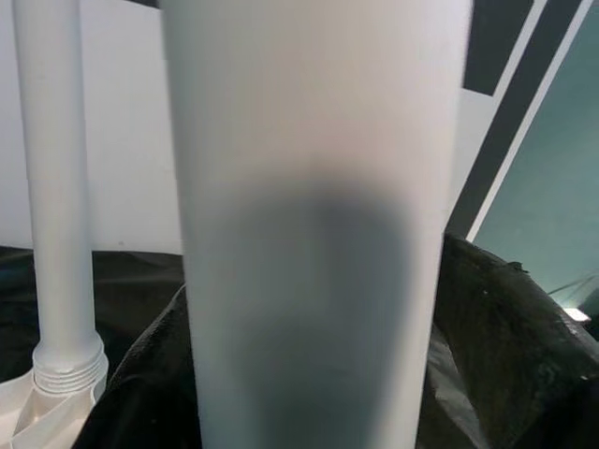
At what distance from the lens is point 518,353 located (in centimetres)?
6.1

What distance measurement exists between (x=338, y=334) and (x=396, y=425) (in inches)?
0.75

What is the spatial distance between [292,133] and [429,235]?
26 millimetres

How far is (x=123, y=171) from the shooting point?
1.523 ft

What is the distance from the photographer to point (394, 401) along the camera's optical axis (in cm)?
6.1

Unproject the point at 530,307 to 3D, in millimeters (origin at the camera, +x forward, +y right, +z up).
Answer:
(63, 38, -14)

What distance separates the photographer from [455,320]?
7.7 centimetres

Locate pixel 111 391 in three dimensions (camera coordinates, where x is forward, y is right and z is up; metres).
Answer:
(0.059, -0.030, -0.026)

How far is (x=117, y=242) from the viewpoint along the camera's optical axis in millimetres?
496

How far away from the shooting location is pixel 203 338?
0.200 ft

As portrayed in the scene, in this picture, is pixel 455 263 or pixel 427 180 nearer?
pixel 427 180

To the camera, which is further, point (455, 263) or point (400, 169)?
point (455, 263)

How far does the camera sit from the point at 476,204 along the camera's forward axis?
57.3 centimetres

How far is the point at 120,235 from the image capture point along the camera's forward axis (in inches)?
19.48

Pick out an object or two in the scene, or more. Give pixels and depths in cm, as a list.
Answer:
- white table leg (318, 224): 5.6 cm

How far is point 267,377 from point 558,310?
50mm

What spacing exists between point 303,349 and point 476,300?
35mm
